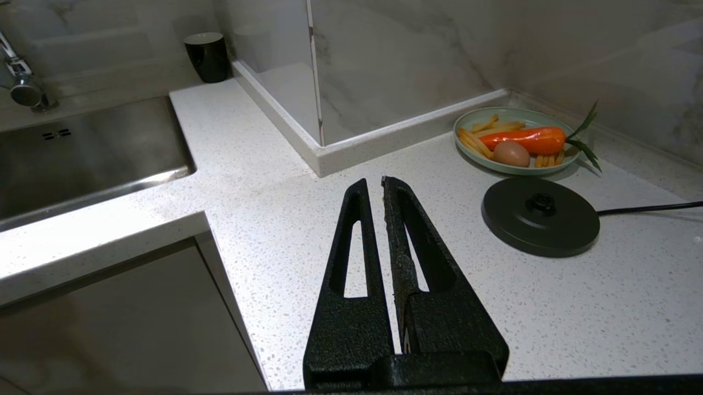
Input: Point to the counter, then give the depth in centimetres.
Output: (275, 219), 48.3 cm
Input: Out of pixel (150, 124) and pixel (540, 71), which one is the farther away?
Output: pixel (150, 124)
Input: What is the depth value of pixel (172, 146)?
Output: 90.6 cm
